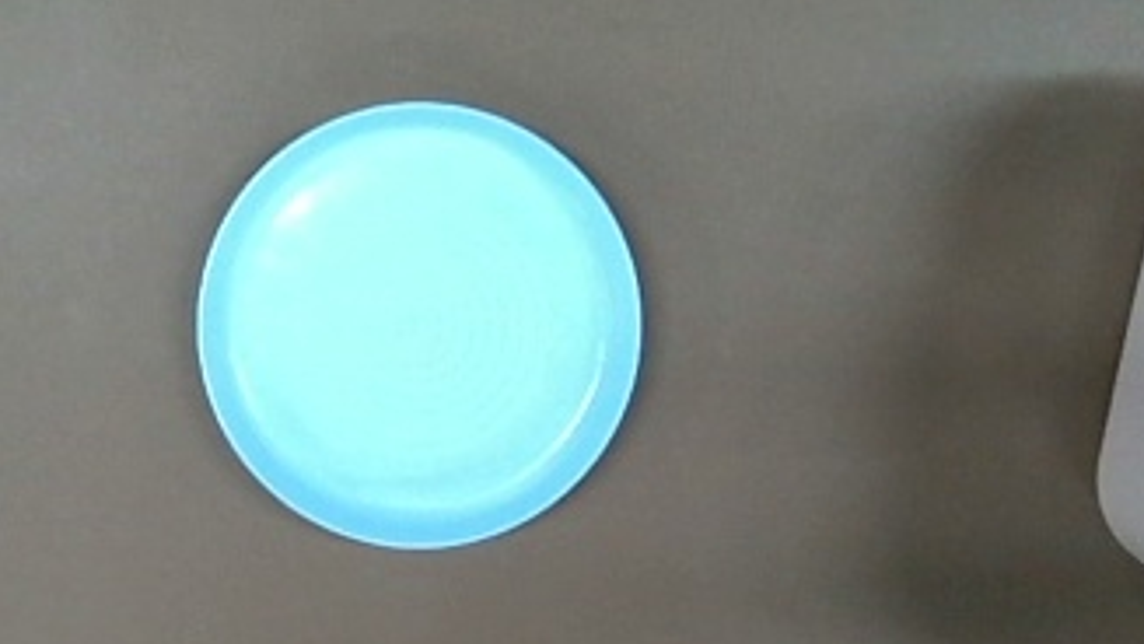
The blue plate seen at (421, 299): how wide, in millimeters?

Roughly 185 millimeters.

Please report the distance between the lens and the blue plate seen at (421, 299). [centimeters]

Roughly 57.3 centimeters.

